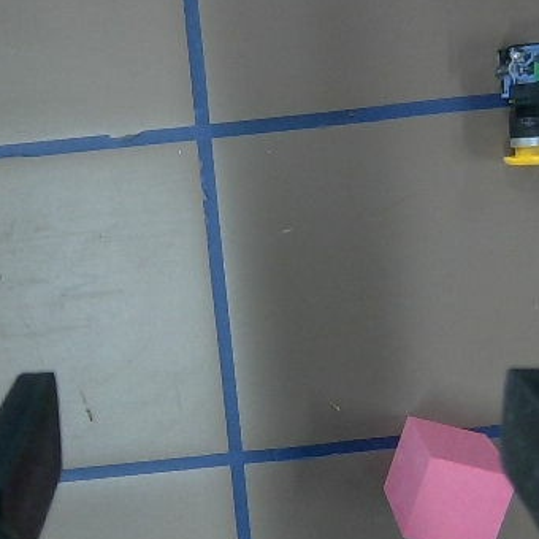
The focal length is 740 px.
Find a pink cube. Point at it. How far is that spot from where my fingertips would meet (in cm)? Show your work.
Where the fingertips would meet: at (280, 384), depth ≈ 15.9 cm
Pink cube: at (447, 489), depth ≈ 47.4 cm
Ahead = object depth − fingertip depth = 47.4 − 15.9 = 31.5 cm
Right of the fingertips ≈ 13.0 cm
Down from the fingertips ≈ 14.3 cm
Straight-line distance = √(ahead² + right² + down²) = √(31.5² + 13.0² + 14.3²) = 37.0 cm
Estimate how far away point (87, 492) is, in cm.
54.3
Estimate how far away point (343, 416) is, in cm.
53.5
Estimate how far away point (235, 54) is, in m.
0.49
